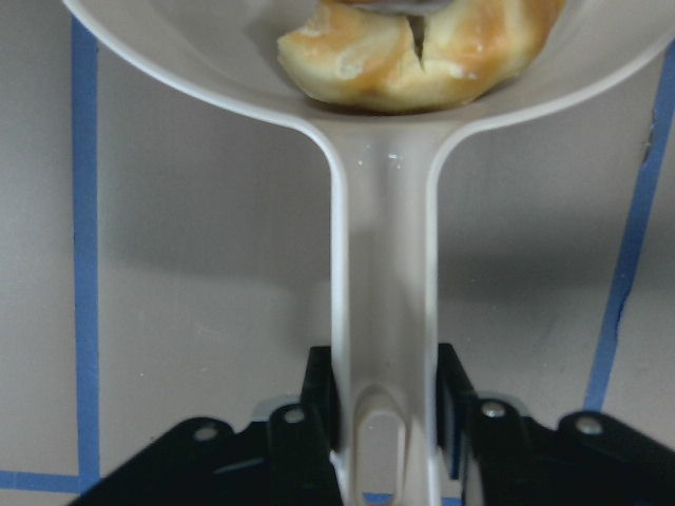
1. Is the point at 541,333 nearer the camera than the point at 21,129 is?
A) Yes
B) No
B
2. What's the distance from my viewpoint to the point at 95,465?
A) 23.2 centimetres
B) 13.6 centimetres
A
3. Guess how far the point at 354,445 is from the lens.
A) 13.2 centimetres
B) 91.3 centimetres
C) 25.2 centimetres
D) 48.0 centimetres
A
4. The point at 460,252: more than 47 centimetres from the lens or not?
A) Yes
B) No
B
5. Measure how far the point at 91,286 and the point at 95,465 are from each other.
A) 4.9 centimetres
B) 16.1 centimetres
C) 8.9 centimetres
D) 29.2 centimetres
C
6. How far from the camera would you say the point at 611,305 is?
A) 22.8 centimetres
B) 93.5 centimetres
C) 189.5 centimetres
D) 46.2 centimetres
A
